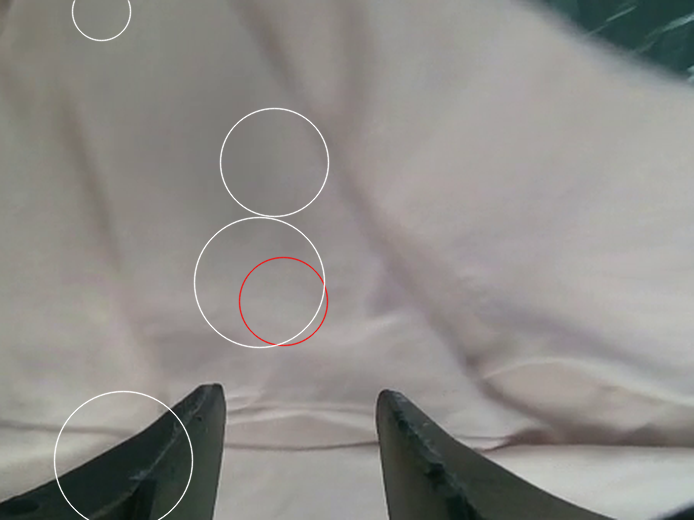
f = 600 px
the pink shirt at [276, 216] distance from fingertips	0.068 m.
